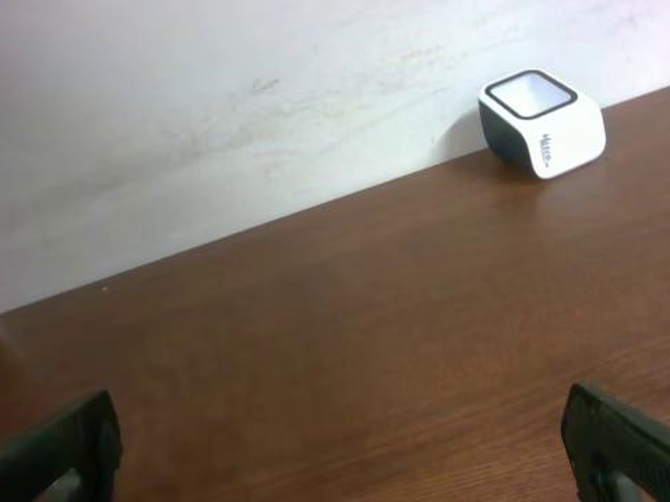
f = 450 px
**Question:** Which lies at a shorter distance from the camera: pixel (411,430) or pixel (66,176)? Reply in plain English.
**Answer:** Comparing pixel (411,430) and pixel (66,176), the smaller distance from the camera belongs to pixel (411,430).

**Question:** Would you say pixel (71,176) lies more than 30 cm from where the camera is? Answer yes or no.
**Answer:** yes

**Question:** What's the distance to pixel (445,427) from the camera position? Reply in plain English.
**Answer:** From where the picture was taken, pixel (445,427) is about 28.0 cm away.

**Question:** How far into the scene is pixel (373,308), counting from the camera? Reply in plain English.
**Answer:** The camera depth at pixel (373,308) is 40.3 cm.

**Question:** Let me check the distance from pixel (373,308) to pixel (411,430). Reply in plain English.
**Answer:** In the real scene, pixel (373,308) and pixel (411,430) are separated by 13.3 cm, point to point.

